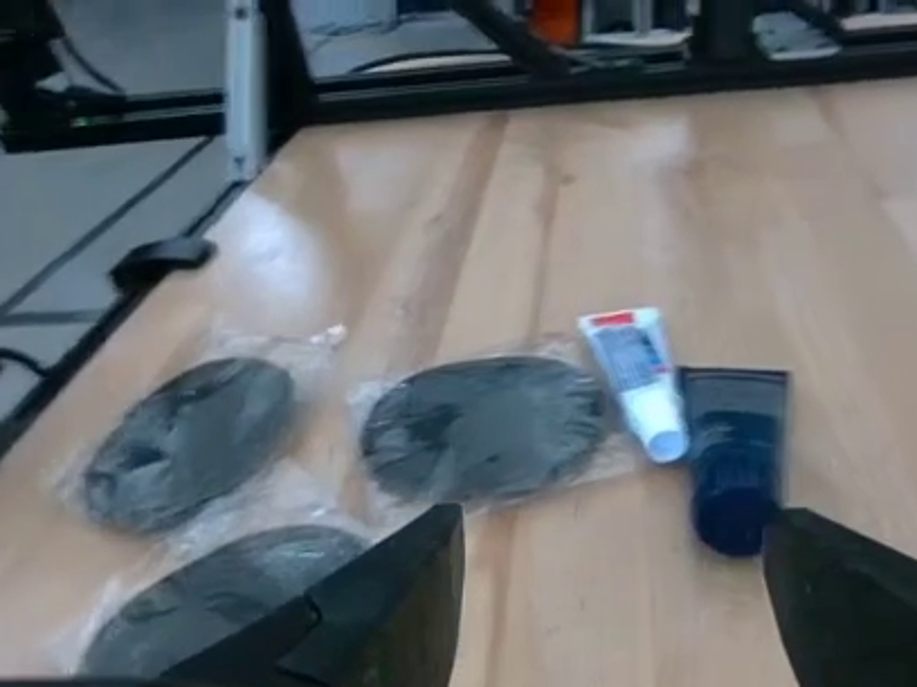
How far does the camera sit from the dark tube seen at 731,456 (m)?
about 0.240 metres

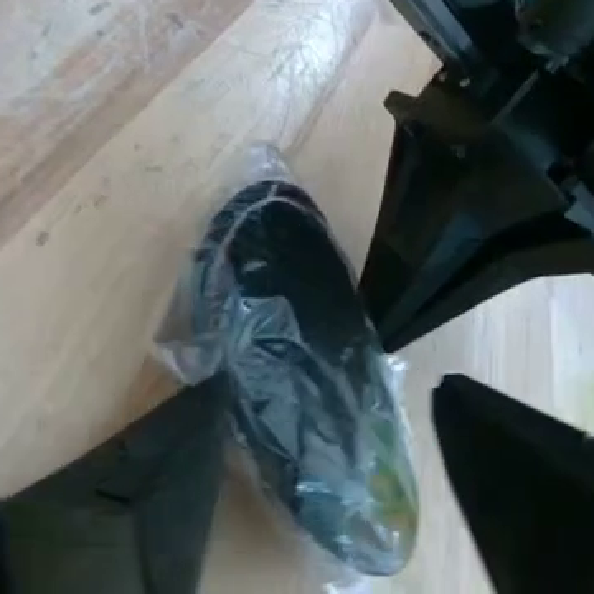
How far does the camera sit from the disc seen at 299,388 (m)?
about 0.114 metres

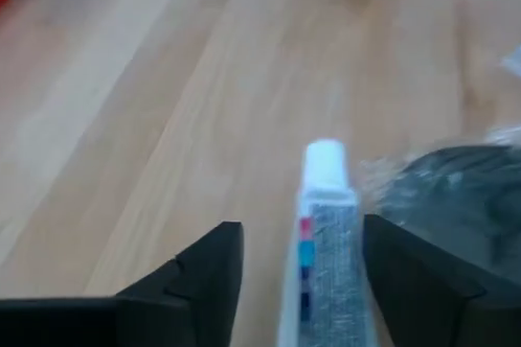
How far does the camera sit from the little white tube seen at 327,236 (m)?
about 0.103 metres

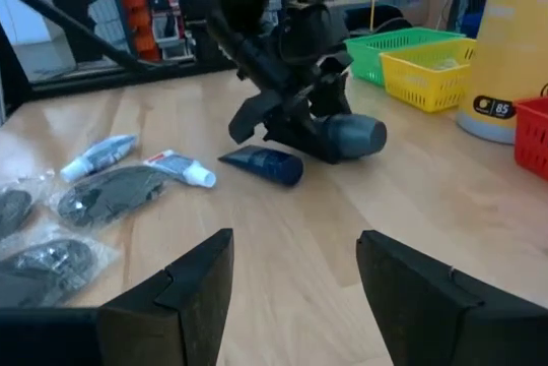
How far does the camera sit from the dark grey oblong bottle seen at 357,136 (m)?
about 0.324 metres

